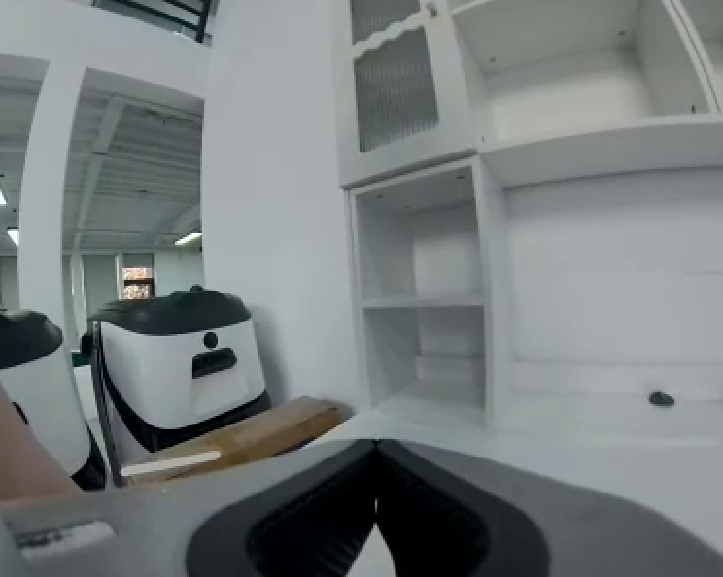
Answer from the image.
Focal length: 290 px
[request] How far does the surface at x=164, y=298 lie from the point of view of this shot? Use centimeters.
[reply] Around 85.7 cm.
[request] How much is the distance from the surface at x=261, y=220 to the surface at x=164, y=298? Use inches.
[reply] Roughly 20.7 in in a straight line.
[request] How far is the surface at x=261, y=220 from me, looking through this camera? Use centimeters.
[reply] I'd say 121.9 cm.
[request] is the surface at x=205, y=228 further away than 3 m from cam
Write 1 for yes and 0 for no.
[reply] 0
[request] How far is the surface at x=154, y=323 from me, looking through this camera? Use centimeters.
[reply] 77.8 cm or so.
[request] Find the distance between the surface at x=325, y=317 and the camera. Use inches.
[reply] Approximately 39.4 in.
